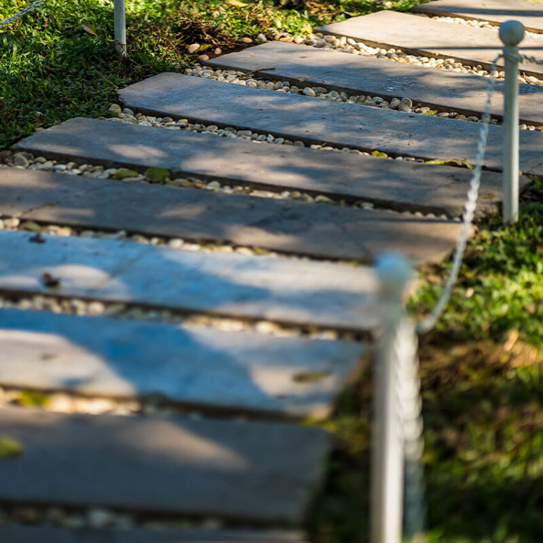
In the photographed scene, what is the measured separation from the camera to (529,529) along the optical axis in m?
4.32

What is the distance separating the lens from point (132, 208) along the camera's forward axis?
790 cm

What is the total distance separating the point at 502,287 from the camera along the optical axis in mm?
6645

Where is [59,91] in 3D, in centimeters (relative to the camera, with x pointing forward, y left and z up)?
(1084, 129, 110)

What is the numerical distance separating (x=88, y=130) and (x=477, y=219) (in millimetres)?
2768

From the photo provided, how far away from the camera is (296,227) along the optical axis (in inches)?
298

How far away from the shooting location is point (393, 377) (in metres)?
3.58

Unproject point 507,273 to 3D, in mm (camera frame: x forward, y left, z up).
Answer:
(6914, -916, -7)

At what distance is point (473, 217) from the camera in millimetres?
7754

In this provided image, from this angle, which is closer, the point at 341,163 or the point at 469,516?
the point at 469,516

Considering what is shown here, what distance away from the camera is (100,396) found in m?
5.33

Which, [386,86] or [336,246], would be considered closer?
[336,246]

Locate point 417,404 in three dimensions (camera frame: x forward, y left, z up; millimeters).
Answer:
(5172, -425, -388)

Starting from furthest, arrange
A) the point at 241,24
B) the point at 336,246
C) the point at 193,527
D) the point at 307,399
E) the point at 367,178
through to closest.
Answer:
the point at 241,24, the point at 367,178, the point at 336,246, the point at 307,399, the point at 193,527

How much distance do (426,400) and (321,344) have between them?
0.62 meters

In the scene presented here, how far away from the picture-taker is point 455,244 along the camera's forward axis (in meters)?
7.27

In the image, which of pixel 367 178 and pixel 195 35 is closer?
pixel 367 178

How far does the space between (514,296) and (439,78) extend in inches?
218

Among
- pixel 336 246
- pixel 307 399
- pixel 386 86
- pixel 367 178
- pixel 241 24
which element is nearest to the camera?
pixel 307 399

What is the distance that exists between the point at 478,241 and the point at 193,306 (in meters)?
1.61

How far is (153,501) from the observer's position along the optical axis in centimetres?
438

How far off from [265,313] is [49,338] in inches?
30.4

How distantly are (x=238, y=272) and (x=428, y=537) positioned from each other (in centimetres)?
274
